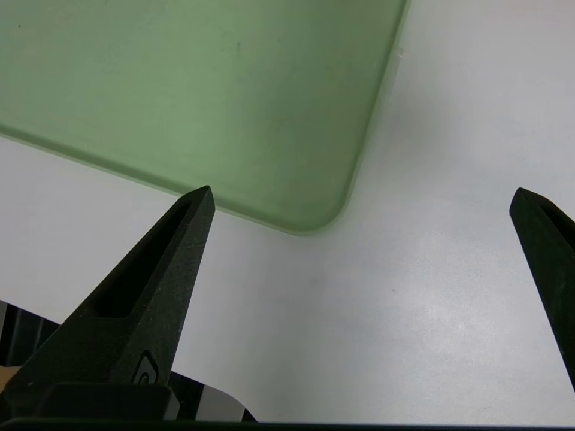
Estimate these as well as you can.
(1) distance from camera to the surface at (401,118)? Measure in centimeters.
Solution: 25.6 cm
(2) The surface at (51,222) — depth? Measure in centimeters.
Solution: 34.0 cm
(3) So how far is the surface at (313,359) from the surface at (221,244)? Measure in centimeters.
Solution: 11.0 cm
(4) How far is the surface at (401,118) to the surface at (511,279)? Measure in centimeters.
Solution: 13.1 cm
(5) Next, the distance between the surface at (362,160) and the surface at (505,216). Measure in centimeters.
Solution: 10.2 cm
(6) How much distance separates the camera from the surface at (362,160)? Measure in centimeters.
Solution: 26.5 cm
